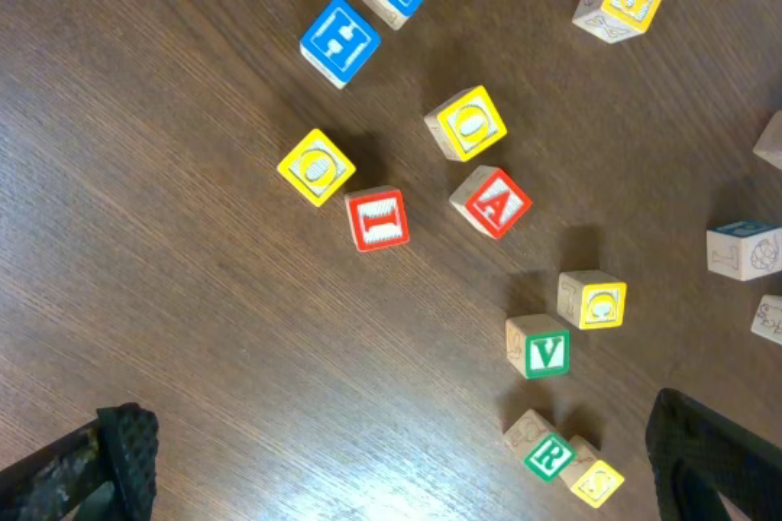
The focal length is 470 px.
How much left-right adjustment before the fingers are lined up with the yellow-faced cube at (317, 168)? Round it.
left by 4 centimeters
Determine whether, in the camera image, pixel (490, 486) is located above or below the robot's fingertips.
below
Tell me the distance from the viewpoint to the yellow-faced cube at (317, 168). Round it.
25 centimeters
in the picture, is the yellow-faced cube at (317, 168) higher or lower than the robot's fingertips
higher
